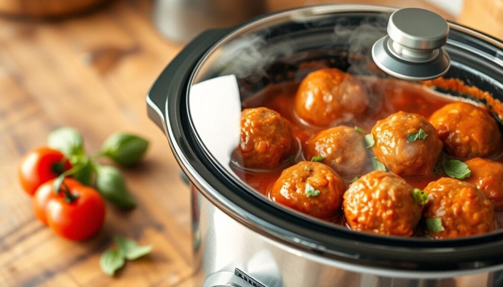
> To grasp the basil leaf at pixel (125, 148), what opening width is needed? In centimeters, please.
~2.4 centimeters
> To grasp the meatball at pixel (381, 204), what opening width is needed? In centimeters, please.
~4.2 centimeters
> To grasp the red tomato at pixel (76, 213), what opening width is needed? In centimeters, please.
~4.4 centimeters
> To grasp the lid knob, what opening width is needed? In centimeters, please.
~4.5 centimeters
